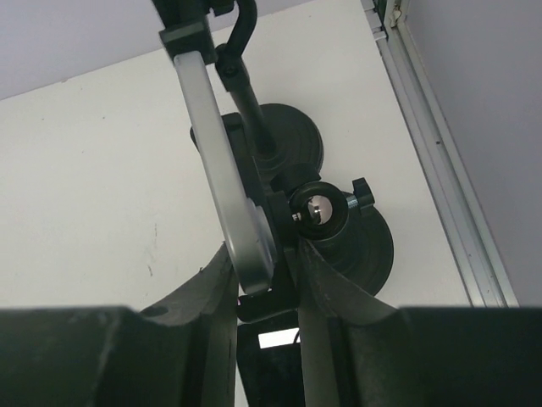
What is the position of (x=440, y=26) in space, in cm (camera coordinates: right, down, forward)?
(17.0, -18.2, 32.9)

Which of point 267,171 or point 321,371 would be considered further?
point 267,171

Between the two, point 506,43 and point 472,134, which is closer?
point 506,43

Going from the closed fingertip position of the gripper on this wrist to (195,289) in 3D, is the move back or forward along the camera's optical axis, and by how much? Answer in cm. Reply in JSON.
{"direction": "back", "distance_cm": 5.8}

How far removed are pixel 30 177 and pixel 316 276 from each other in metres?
0.453

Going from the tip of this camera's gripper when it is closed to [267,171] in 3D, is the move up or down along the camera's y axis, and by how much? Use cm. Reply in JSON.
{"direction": "up", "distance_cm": 5.5}

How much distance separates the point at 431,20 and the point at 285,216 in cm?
32.3

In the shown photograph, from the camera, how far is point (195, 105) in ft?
0.333

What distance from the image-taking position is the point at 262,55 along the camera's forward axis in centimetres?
39.8

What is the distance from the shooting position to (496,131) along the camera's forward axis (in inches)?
11.05

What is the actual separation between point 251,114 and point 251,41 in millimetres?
188

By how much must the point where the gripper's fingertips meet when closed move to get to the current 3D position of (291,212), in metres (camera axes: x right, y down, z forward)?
(0.011, -0.015, 0.016)

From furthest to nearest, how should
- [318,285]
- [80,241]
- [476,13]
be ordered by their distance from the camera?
[80,241]
[476,13]
[318,285]

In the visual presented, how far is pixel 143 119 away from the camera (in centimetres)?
40.5

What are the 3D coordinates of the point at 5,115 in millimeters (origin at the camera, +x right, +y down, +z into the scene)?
(-371, -128, 455)

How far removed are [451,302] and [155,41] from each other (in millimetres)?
445

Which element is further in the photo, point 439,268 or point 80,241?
point 80,241

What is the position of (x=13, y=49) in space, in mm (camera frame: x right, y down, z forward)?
(-313, -192, 397)

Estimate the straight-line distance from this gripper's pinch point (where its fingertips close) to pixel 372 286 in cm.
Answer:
17.5

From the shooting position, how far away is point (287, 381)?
283mm

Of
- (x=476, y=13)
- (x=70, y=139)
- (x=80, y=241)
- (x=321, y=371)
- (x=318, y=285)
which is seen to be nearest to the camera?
(x=321, y=371)

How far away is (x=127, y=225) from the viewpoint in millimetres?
367

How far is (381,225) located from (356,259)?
0.128 feet

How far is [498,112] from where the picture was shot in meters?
0.272

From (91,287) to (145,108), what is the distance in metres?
0.219

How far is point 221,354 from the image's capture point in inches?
3.16

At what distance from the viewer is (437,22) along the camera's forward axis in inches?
13.15
